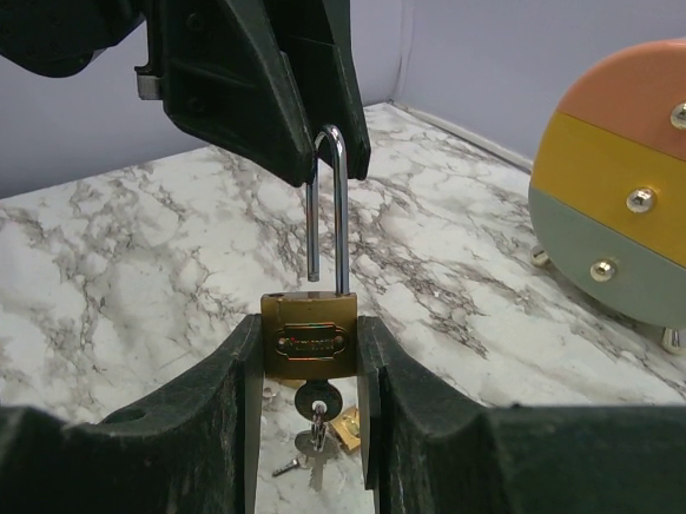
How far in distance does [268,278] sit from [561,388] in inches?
11.97

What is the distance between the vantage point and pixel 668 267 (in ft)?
1.30

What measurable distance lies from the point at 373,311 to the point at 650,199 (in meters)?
0.26

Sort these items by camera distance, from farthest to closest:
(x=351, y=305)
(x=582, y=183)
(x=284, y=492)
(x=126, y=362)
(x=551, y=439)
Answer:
(x=582, y=183), (x=126, y=362), (x=351, y=305), (x=284, y=492), (x=551, y=439)

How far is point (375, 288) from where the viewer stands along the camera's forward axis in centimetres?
49.9

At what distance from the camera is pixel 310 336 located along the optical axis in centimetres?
12.0

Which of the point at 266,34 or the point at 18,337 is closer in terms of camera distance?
the point at 266,34

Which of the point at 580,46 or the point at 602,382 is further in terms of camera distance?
the point at 580,46

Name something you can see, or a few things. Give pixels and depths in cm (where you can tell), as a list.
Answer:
- spare key [312, 437]
- brass padlock [310, 342]: 11.5 cm

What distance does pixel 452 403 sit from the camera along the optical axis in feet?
0.23

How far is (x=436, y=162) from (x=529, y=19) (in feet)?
0.77

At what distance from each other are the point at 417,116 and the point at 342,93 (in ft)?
2.47

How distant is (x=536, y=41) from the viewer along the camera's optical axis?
2.209 feet

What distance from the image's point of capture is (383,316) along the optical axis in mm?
465

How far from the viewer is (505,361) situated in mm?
426

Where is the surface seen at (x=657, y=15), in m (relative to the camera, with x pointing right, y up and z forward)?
(0.365, 0.280, 0.546)

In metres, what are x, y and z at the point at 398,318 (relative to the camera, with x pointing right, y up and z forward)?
(0.056, -0.062, 0.463)

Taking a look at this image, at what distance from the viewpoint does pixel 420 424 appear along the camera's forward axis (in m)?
0.03
